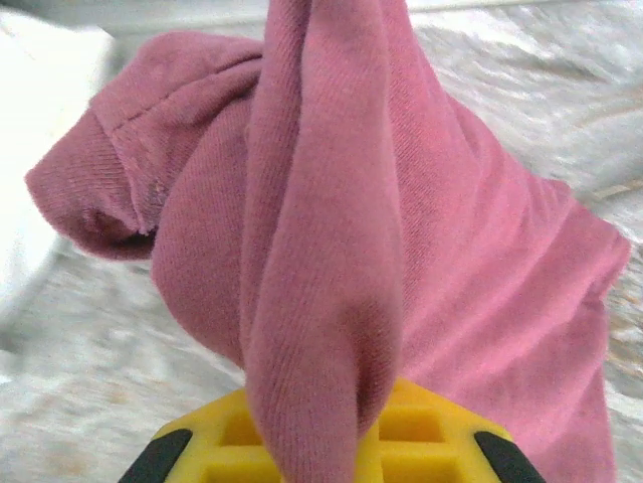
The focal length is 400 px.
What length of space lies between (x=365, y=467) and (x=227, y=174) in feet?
0.19

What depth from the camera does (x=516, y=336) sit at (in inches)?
6.64

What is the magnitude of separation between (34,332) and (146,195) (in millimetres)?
156

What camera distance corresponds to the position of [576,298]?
186 millimetres

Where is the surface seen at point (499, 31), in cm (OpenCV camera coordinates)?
(10.7, -12.9, 24.0)

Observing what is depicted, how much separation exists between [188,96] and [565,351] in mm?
189

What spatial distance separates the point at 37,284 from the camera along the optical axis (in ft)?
0.63

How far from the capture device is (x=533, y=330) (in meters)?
0.17

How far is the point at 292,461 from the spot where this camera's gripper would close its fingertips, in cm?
3.9

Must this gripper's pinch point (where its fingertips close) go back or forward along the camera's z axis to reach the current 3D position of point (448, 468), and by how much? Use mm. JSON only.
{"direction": "back", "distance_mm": 36}

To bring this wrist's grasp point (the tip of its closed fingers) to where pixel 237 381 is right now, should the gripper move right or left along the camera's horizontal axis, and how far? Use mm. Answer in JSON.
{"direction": "left", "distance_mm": 44}

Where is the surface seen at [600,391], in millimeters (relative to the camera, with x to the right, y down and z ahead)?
(131, 72, 187)

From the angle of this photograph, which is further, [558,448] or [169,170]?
[558,448]

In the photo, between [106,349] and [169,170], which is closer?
[169,170]

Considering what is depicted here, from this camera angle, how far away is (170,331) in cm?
19.2

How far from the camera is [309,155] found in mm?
61

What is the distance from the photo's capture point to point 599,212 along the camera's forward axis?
218 millimetres

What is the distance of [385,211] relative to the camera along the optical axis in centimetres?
6.5

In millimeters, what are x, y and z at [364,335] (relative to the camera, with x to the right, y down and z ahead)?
(6, 14, 60)

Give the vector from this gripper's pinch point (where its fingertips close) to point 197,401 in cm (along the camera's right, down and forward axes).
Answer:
(-6.2, 4.1, 9.3)

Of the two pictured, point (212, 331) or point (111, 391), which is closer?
point (212, 331)

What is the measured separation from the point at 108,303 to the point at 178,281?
140 mm

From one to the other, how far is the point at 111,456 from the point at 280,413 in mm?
173

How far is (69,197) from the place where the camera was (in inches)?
3.13

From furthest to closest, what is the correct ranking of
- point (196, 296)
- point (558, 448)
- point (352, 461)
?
point (558, 448), point (196, 296), point (352, 461)

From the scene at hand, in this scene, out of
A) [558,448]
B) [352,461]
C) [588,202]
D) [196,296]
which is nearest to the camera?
[352,461]

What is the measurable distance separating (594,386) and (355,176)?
192 millimetres
